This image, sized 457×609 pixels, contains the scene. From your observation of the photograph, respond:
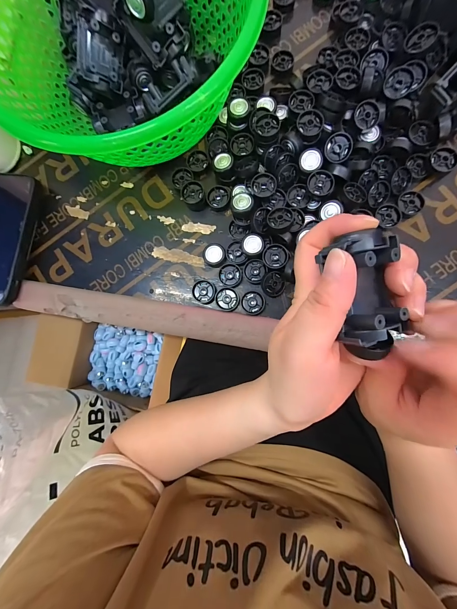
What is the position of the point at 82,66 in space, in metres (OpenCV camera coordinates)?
(-0.147, -0.239, 0.252)

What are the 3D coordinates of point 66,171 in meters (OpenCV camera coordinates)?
(-0.191, -0.156, 0.297)

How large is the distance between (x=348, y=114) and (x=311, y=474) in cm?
37.9

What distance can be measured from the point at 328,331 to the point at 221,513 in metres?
0.20

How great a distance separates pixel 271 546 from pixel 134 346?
0.79 meters

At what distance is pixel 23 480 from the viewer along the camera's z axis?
1.481 ft

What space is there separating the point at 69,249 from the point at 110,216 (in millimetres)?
60

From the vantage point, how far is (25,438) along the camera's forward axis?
0.42m

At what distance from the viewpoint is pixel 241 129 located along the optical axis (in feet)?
0.87

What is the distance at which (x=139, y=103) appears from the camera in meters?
0.27

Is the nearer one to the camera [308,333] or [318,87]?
[308,333]

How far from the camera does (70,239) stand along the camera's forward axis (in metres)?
0.29

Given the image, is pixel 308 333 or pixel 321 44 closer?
pixel 308 333

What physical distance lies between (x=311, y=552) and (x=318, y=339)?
19.1 centimetres

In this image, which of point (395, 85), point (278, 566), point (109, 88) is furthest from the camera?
point (109, 88)

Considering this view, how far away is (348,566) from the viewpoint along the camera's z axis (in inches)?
7.51

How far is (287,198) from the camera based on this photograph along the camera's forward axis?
9.93 inches

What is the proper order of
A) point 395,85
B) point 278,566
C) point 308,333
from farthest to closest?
point 395,85
point 278,566
point 308,333

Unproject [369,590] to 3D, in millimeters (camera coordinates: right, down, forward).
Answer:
(99, 200, 176)

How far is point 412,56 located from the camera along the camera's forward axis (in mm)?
233

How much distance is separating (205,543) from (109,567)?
67mm

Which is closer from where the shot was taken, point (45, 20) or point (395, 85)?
point (395, 85)

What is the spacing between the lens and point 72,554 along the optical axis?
164mm
